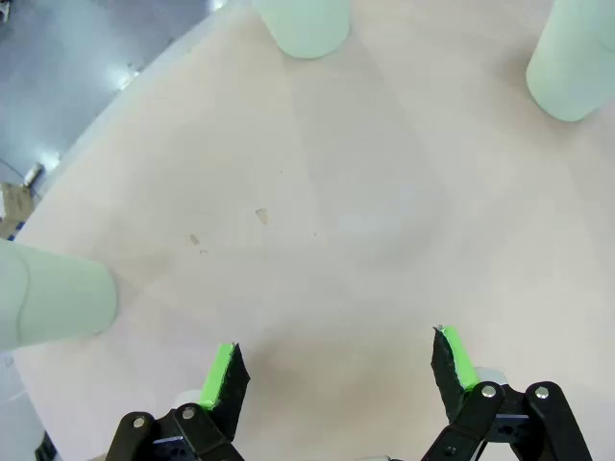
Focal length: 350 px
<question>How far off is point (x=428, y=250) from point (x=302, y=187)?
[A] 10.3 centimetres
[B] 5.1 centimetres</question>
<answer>[A] 10.3 centimetres</answer>
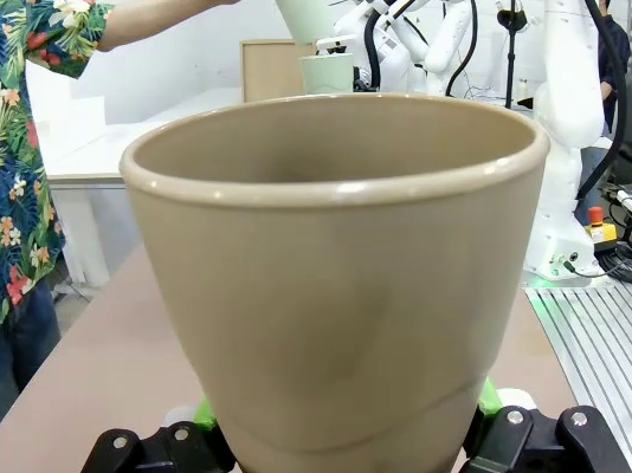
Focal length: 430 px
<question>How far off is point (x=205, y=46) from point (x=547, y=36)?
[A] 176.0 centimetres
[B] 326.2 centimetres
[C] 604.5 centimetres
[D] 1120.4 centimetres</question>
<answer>[B] 326.2 centimetres</answer>
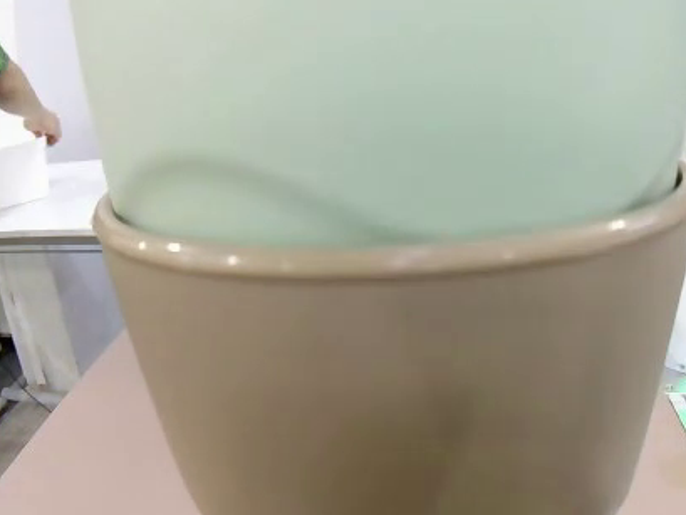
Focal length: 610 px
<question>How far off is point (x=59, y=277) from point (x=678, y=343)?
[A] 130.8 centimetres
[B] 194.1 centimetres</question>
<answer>[B] 194.1 centimetres</answer>
